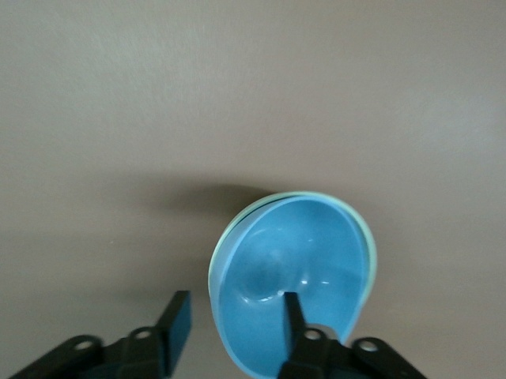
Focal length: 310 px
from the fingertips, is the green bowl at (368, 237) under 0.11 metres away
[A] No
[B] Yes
A

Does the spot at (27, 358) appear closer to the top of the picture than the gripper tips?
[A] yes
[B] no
B

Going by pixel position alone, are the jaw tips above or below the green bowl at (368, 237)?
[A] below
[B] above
A

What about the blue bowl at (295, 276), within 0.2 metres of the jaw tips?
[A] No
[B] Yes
B

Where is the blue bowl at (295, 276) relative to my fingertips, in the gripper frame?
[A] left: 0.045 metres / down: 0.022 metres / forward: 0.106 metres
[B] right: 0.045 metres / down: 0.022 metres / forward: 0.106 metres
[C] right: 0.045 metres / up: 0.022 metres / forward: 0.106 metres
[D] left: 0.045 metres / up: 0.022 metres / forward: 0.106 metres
B

